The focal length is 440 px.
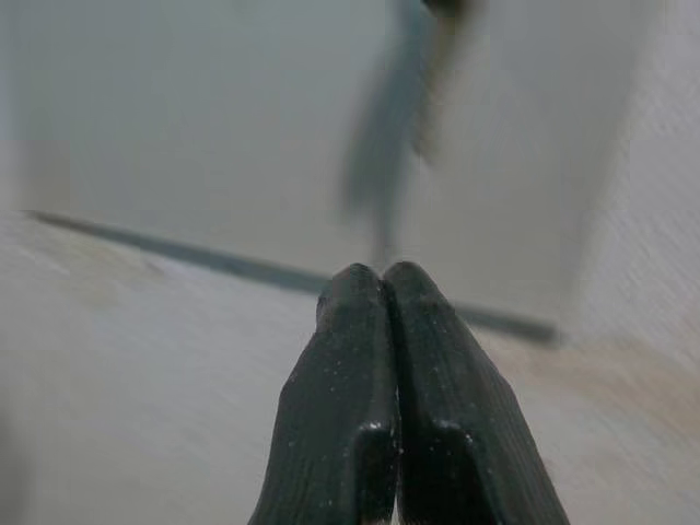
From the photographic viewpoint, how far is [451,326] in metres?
0.072

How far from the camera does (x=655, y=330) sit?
18.0 cm

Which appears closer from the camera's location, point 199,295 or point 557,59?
point 557,59

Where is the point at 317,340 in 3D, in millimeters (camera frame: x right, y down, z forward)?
(-5, 13, 71)

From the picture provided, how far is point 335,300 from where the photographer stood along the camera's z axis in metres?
0.080

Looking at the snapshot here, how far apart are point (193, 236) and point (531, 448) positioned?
0.217m

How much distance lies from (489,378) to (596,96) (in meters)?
0.138

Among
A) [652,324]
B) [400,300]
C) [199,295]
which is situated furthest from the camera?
[199,295]

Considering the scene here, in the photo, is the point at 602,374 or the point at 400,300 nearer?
the point at 400,300

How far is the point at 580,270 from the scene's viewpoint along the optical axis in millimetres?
181

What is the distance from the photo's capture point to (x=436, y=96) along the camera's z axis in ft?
0.572

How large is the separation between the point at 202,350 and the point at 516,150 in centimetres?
20.7

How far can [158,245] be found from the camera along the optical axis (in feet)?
0.836

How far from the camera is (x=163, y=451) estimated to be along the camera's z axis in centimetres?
31.8

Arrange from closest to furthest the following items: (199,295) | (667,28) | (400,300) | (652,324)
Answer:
(400,300)
(667,28)
(652,324)
(199,295)

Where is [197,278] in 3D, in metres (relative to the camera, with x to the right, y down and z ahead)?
(-0.086, 0.012, 0.254)

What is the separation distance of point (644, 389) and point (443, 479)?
0.575 ft

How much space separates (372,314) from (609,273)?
0.145 metres

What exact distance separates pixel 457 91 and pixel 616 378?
139 millimetres

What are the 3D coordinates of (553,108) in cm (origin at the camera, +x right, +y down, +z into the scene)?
(7.5, -5.4, 16.4)

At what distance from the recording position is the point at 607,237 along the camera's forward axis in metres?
0.174

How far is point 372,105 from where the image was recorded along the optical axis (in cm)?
18.5

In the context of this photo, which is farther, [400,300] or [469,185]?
[469,185]
